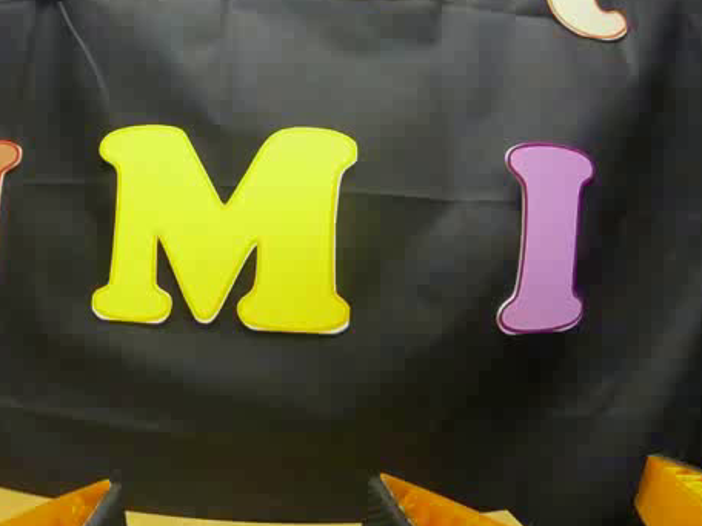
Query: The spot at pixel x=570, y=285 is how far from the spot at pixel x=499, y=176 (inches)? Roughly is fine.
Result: about 8 in
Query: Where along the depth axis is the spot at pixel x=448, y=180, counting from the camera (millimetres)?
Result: about 648 mm
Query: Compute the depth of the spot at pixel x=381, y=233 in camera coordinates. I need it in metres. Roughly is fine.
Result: about 0.62 m
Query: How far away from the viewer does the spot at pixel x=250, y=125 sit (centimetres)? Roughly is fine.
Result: about 59 cm
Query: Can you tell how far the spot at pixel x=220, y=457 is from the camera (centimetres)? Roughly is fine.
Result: about 58 cm
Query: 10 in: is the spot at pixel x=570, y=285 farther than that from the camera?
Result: yes
